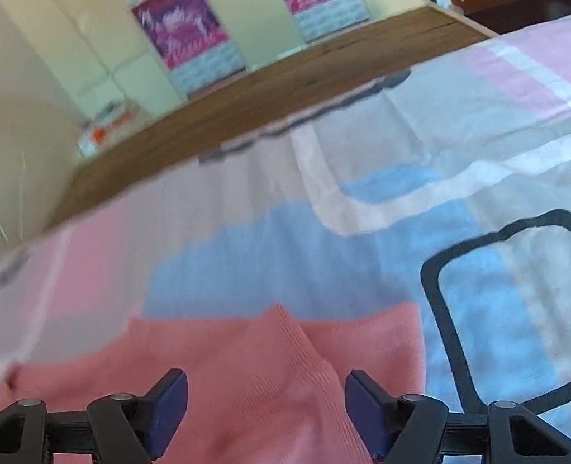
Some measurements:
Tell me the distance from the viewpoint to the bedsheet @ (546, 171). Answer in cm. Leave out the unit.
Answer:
23.3
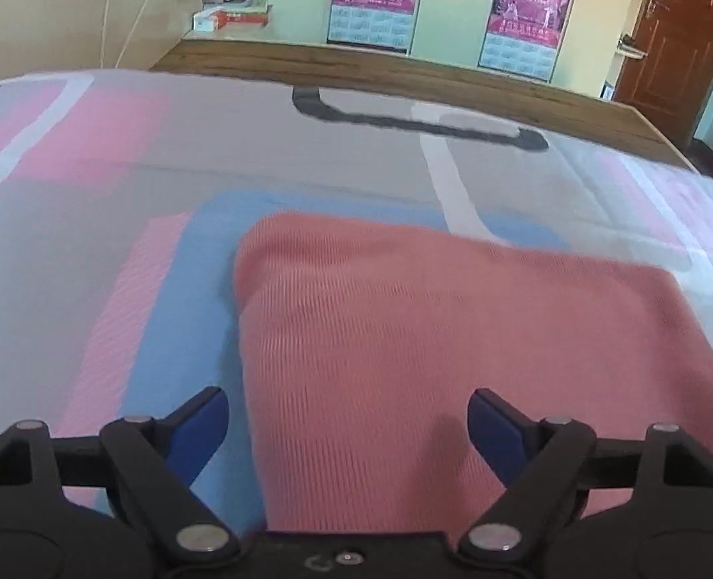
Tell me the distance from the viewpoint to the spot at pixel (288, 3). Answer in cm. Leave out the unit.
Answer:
201.4
